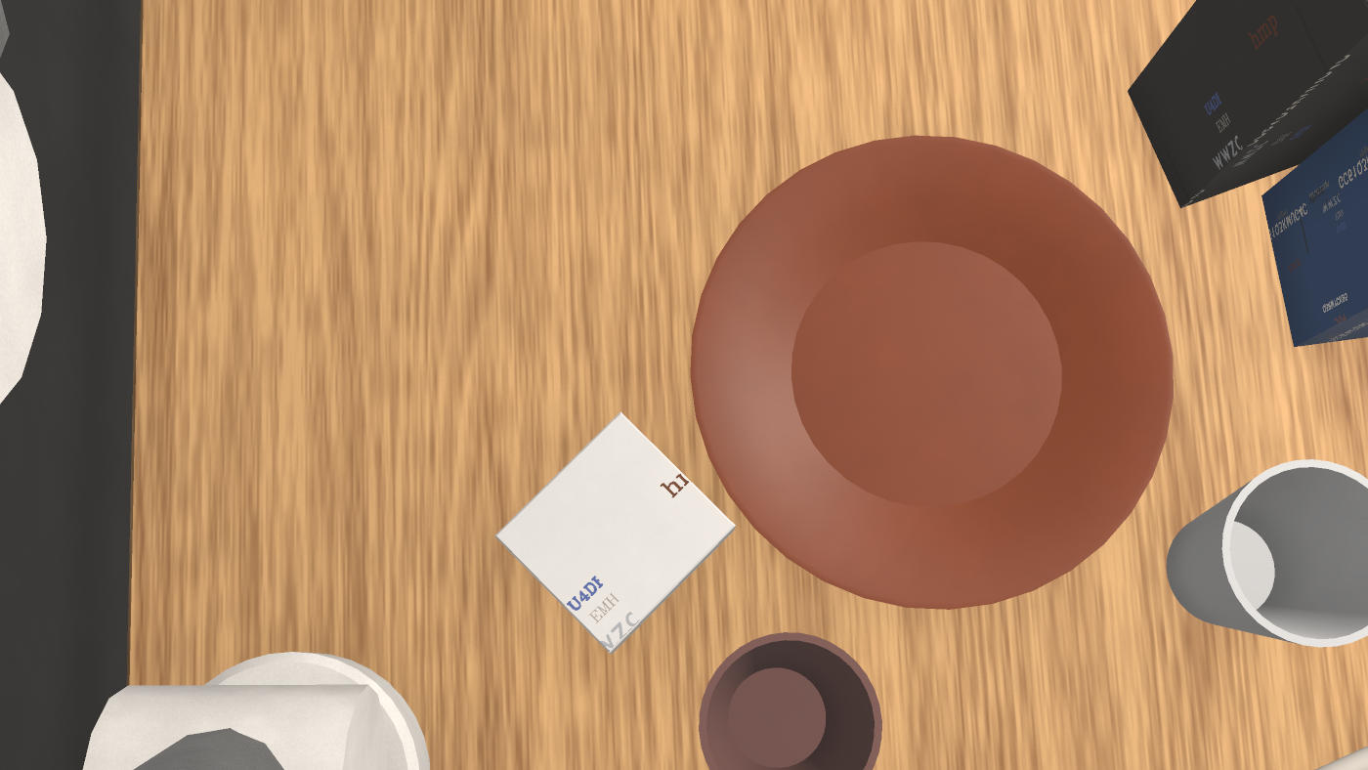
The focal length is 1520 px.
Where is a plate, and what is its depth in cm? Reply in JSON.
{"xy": [931, 372], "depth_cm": 69.6}
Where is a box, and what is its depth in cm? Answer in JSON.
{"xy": [616, 533], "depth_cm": 66.1}
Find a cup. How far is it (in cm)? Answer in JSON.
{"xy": [790, 708], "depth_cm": 66.9}
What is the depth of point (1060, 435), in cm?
68.9
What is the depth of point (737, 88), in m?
0.73
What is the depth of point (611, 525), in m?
0.66
